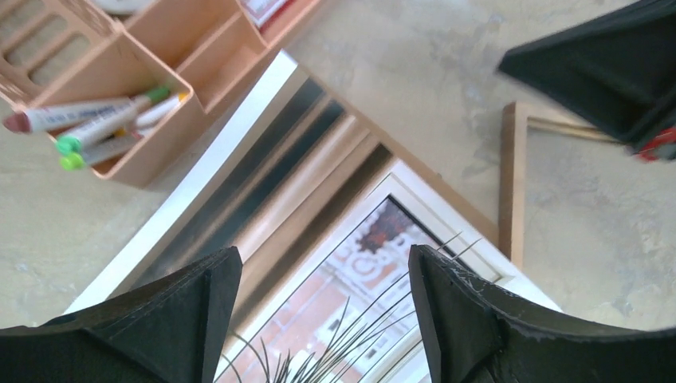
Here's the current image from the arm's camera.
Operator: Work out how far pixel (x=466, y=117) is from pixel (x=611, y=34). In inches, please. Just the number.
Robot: 8
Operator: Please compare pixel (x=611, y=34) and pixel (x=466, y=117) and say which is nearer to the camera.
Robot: pixel (x=611, y=34)
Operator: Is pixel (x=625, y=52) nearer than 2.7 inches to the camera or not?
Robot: No
